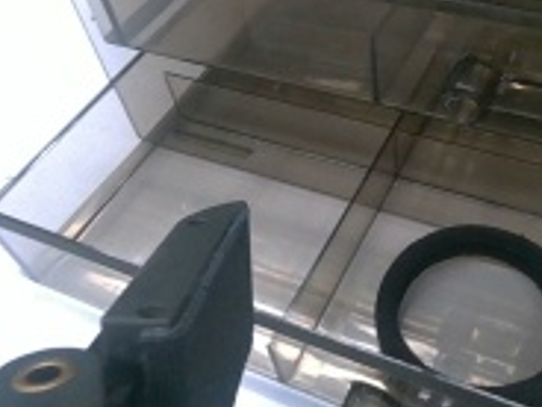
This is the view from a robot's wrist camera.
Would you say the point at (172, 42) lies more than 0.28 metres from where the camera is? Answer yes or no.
no

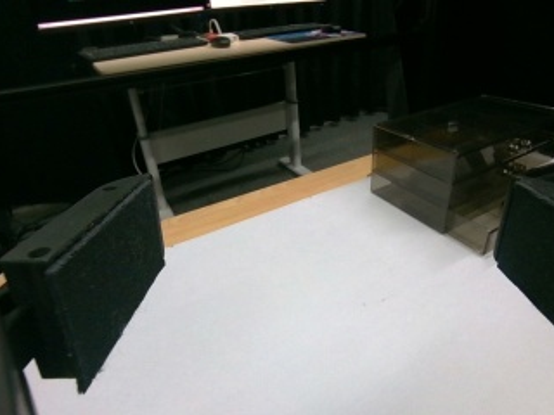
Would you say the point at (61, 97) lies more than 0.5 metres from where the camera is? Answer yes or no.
yes

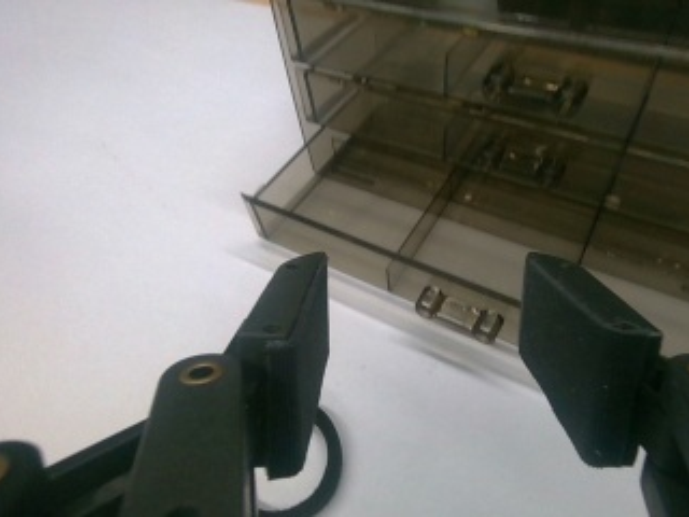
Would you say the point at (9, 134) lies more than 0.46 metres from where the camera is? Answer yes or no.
no

